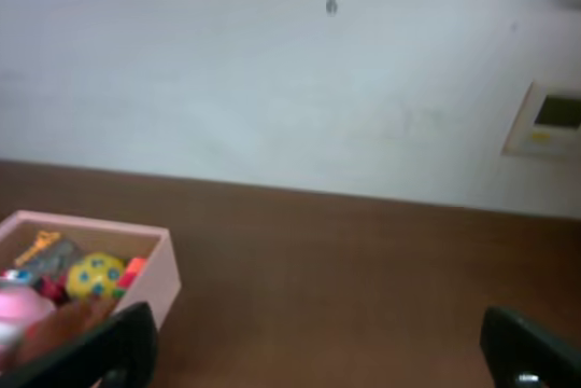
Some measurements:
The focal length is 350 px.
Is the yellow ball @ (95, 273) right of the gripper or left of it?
left
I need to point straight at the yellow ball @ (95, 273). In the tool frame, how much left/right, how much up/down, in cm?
left: 26.6cm, down: 18.1cm
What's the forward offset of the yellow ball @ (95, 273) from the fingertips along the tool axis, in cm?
approximately 25.3cm
